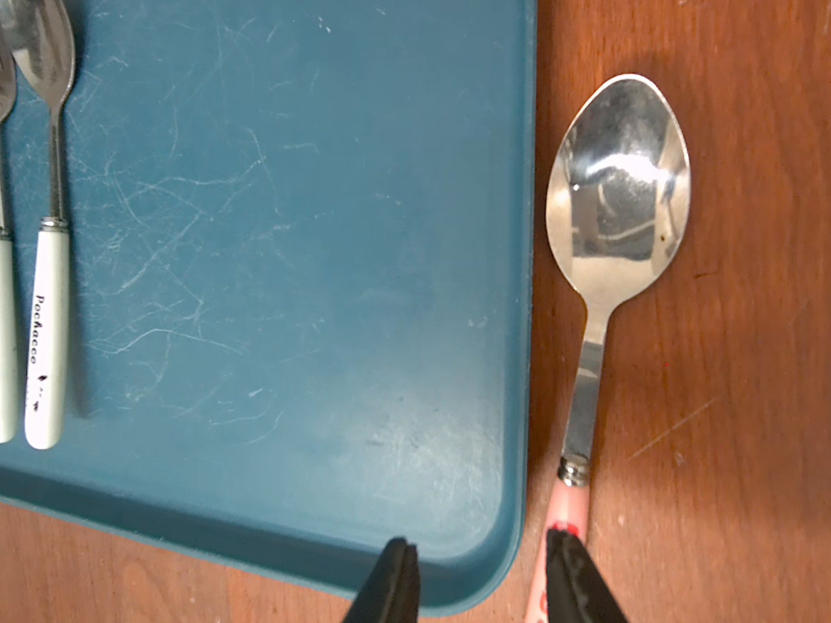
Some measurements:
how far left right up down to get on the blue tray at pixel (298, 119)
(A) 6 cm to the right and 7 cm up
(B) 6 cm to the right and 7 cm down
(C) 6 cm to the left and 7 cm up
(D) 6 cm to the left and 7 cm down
C
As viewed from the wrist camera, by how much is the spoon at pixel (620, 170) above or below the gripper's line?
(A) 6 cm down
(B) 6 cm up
B
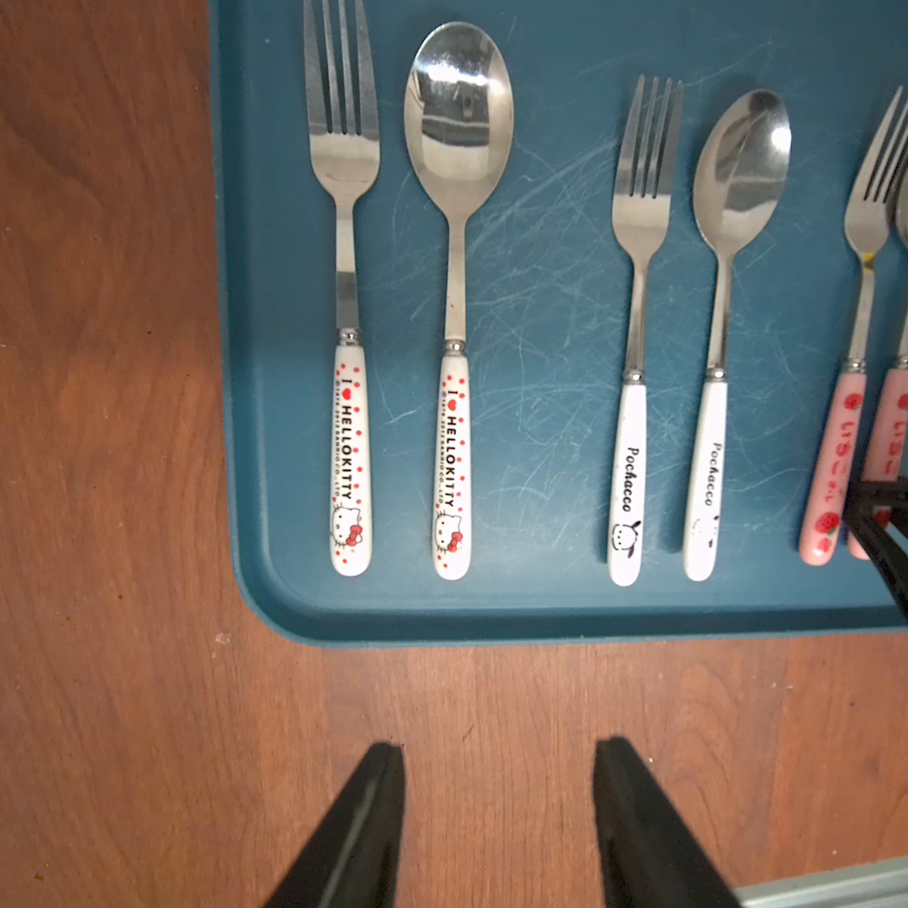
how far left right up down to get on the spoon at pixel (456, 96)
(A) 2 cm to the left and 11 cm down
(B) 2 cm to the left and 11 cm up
B
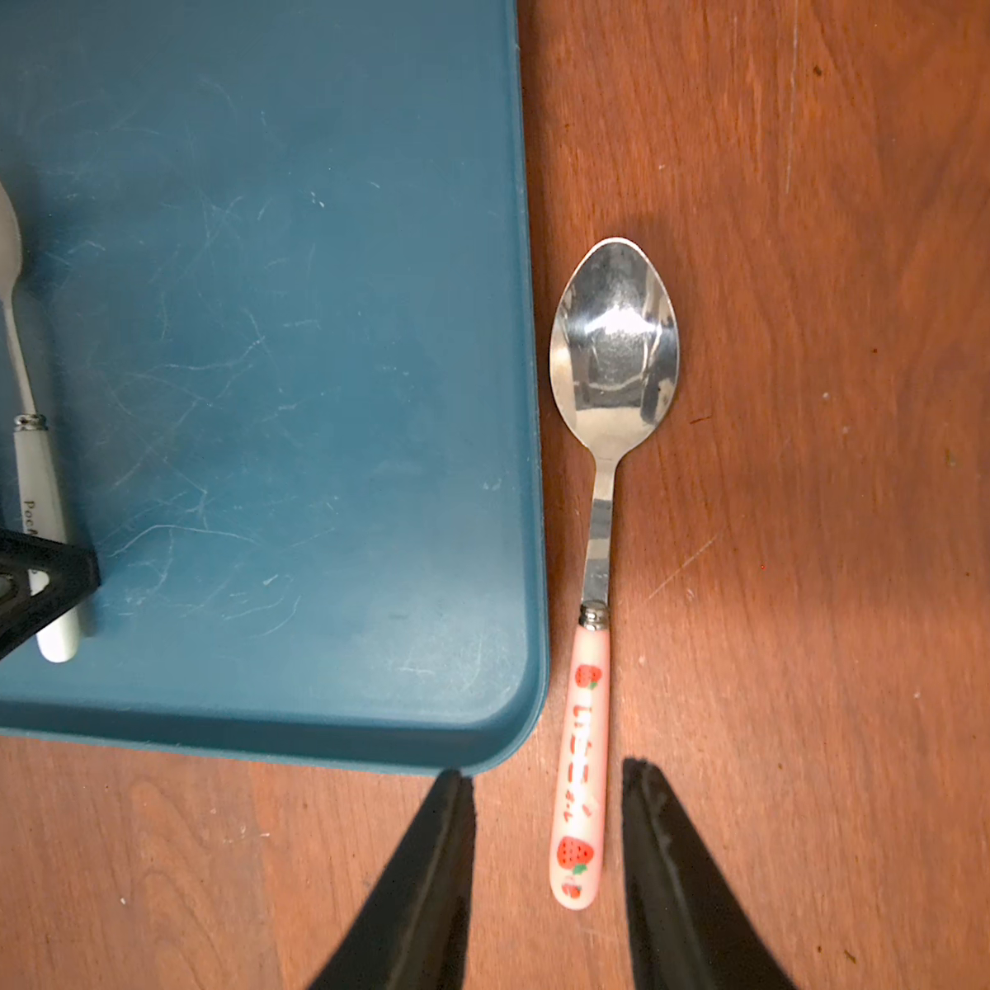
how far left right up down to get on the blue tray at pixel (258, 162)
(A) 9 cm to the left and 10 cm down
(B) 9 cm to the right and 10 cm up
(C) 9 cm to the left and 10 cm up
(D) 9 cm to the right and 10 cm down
C
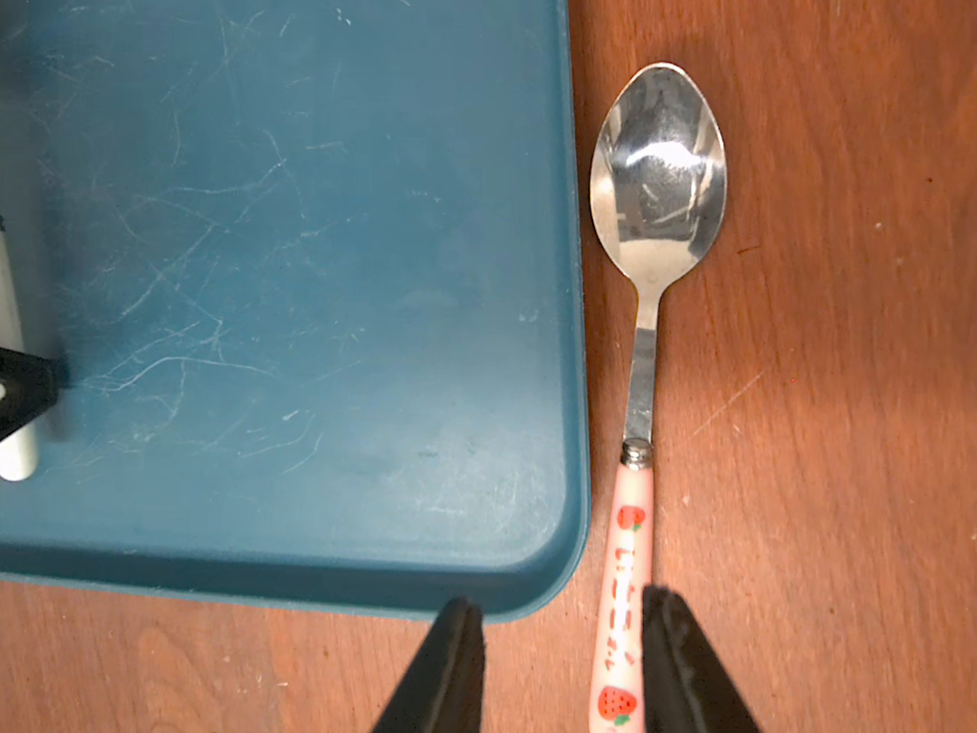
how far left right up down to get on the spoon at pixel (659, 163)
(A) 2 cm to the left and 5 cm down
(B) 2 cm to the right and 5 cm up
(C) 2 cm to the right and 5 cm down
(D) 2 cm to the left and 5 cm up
B
